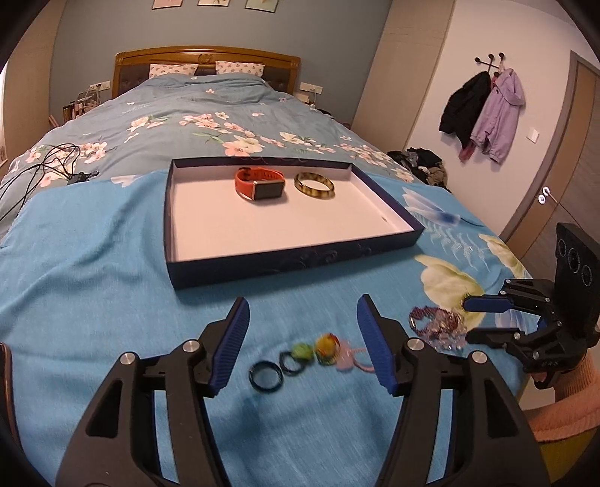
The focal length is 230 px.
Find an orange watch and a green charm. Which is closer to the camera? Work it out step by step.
Orange watch: pixel (255, 183), depth ~ 26.0 cm
Green charm: pixel (303, 350), depth ~ 14.7 cm
Depths: 14.7 < 26.0
Answer: green charm
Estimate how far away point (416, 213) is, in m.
0.36
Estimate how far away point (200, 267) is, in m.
0.16
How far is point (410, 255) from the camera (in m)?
0.28
